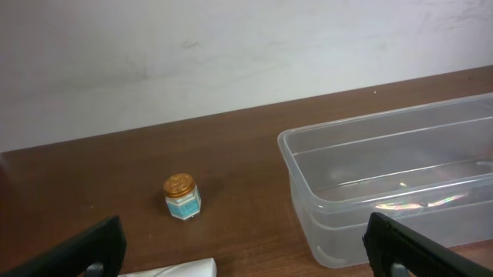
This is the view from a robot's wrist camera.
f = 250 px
closest to fingertips? the container seen at 397,162 / the jar seen at 183,202
A) the container
B) the jar

B

